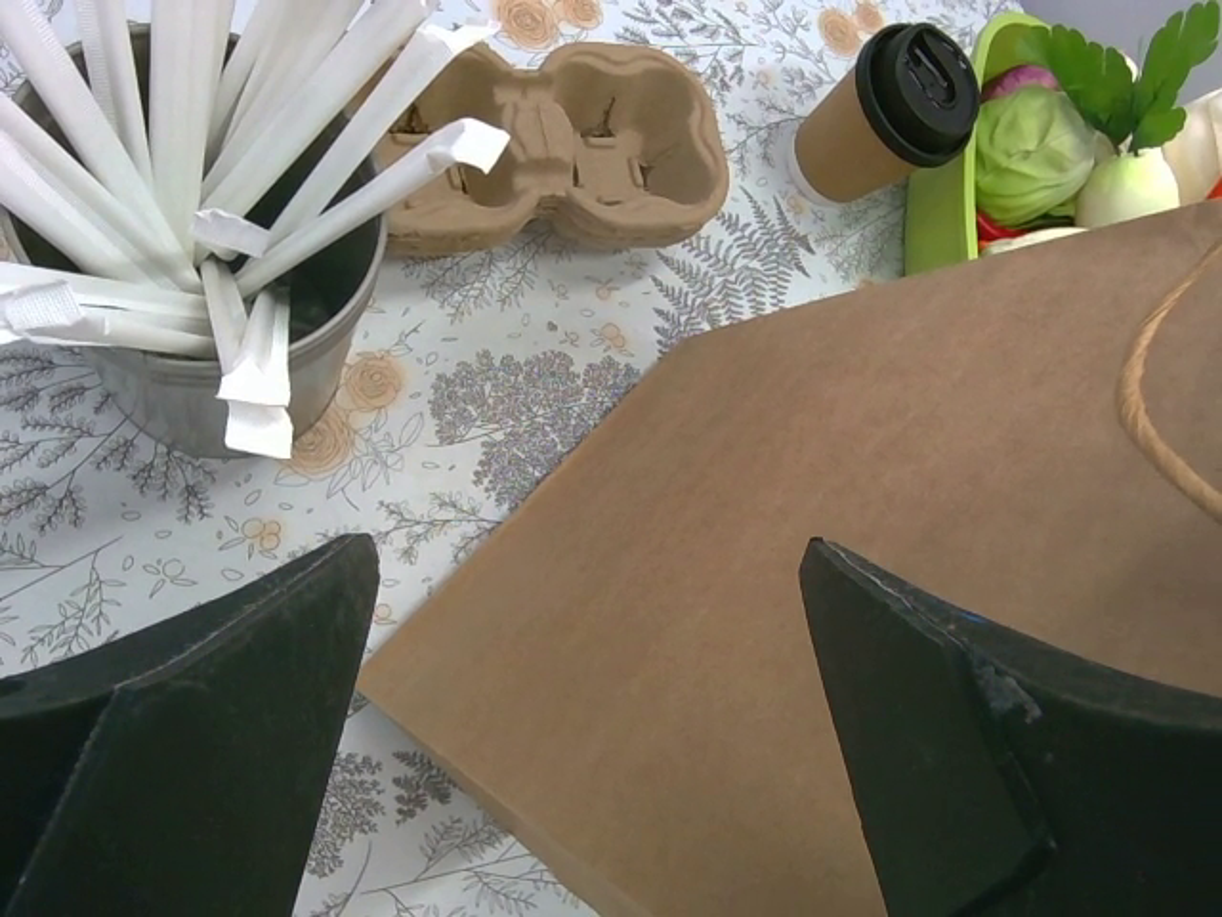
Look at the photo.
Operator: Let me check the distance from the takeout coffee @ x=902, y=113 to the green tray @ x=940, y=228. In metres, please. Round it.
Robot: 0.10 metres
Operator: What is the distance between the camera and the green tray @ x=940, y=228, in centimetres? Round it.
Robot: It's 50 centimetres away.
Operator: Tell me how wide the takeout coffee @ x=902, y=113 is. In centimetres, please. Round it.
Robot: It's about 8 centimetres across.
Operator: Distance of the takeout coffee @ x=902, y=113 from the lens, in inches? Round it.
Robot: Close to 17 inches.
